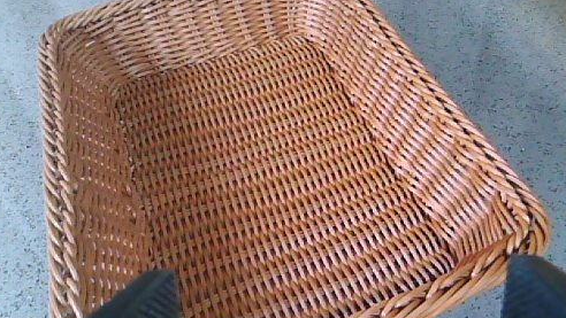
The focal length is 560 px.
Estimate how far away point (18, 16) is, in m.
0.568
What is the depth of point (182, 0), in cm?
46.0
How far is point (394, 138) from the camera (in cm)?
39.1
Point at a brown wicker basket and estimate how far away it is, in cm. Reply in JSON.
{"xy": [262, 169], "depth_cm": 39.4}
